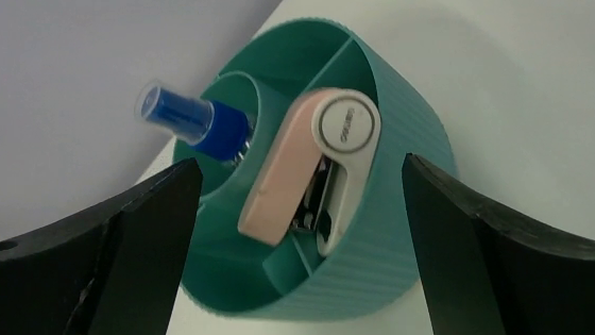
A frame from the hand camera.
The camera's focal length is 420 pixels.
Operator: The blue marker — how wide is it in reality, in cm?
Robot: 1.8
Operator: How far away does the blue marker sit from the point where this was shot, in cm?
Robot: 16.4
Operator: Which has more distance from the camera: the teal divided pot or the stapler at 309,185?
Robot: teal divided pot
